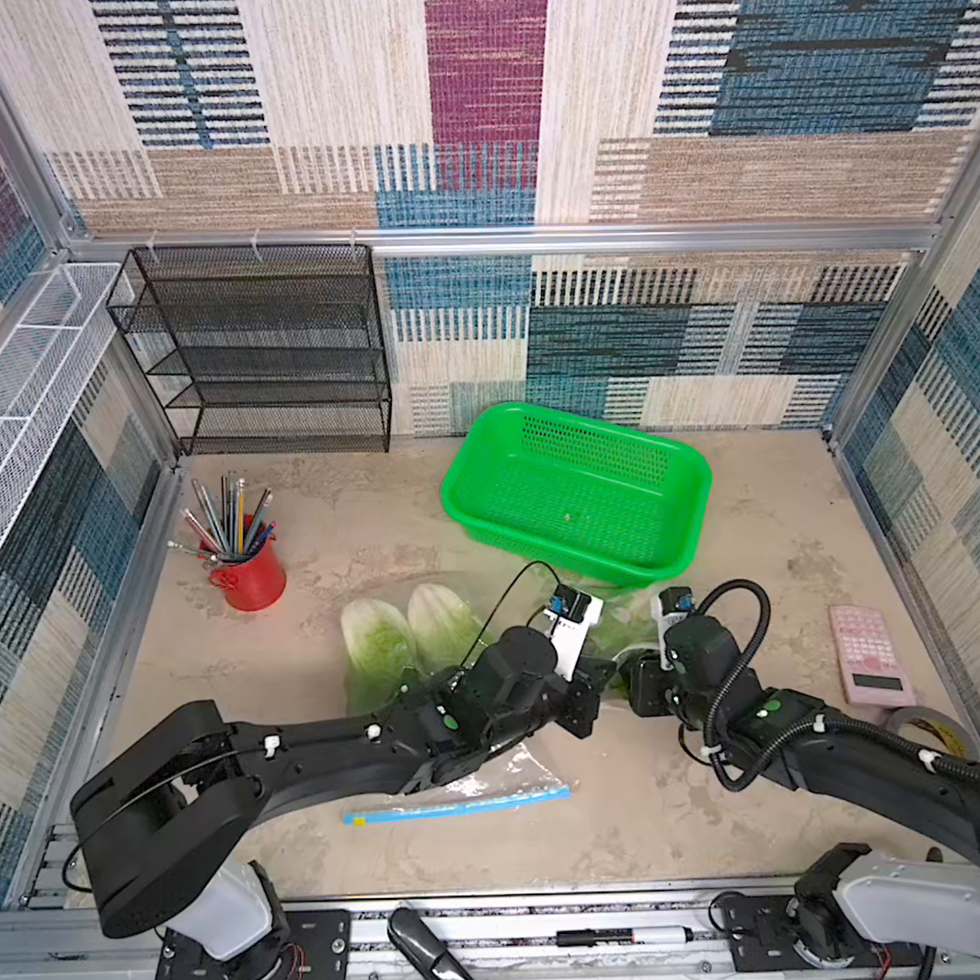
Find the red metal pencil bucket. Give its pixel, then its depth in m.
(252, 585), 1.039 m
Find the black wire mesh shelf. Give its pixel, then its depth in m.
(245, 349), 1.114 m
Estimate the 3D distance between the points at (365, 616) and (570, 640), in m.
0.32
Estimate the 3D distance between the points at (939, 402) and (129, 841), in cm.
110.1
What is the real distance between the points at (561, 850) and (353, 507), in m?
0.60
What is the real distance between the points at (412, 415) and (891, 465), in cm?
78.7
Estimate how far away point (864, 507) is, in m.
1.19
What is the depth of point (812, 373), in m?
1.17
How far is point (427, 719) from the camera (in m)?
0.63
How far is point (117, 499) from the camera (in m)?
1.10
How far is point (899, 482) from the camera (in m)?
1.10
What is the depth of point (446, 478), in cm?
106.1
